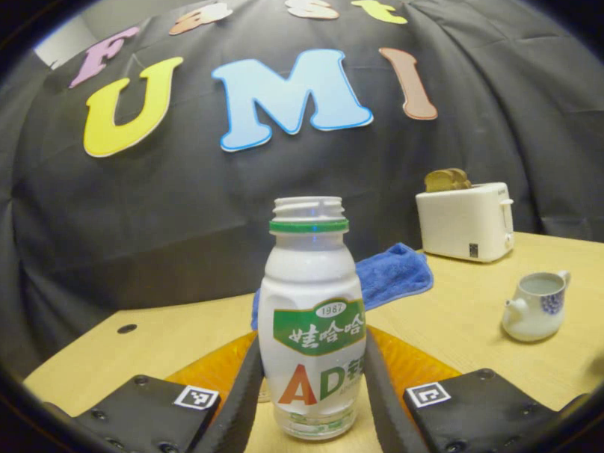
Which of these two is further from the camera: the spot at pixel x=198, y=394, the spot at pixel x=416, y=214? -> spot at pixel x=416, y=214
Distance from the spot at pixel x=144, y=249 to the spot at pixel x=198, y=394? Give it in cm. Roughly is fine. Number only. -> 59
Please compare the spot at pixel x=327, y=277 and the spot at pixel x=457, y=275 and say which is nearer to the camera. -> spot at pixel x=327, y=277
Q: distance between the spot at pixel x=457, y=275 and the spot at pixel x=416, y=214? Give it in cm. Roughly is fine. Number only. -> 23
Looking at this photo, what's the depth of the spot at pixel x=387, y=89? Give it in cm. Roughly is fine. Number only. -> 51
